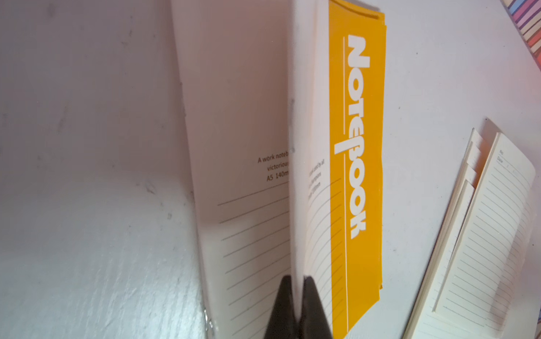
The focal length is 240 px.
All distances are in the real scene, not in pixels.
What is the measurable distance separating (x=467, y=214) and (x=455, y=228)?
0.090 ft

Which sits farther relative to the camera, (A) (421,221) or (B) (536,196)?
(B) (536,196)

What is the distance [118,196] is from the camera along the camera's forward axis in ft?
0.359

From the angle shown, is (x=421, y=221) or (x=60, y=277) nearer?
(x=60, y=277)

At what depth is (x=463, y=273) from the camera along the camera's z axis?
276 millimetres

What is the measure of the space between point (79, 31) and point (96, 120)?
0.100ft

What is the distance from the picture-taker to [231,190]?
0.424 feet

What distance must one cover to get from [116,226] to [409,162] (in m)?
0.210

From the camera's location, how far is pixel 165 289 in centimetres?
12.5

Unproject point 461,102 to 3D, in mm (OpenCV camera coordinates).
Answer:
(200, -65, 231)

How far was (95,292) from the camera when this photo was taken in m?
0.112

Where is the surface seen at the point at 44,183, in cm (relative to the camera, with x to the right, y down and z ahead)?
(-8.1, 0.4, 9.8)

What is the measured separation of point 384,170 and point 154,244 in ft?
0.531

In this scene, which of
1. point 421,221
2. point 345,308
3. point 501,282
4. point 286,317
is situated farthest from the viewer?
point 501,282

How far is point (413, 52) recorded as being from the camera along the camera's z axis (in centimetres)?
18.3

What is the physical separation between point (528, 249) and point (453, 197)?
36.3 centimetres

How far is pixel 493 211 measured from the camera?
0.288 metres

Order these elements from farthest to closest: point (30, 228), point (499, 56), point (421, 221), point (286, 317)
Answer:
point (499, 56)
point (421, 221)
point (30, 228)
point (286, 317)

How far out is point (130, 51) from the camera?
3.99 inches

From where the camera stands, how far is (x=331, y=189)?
152 millimetres

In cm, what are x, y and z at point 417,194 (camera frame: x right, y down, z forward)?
(13.9, 2.2, 21.7)

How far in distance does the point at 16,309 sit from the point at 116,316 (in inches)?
1.26
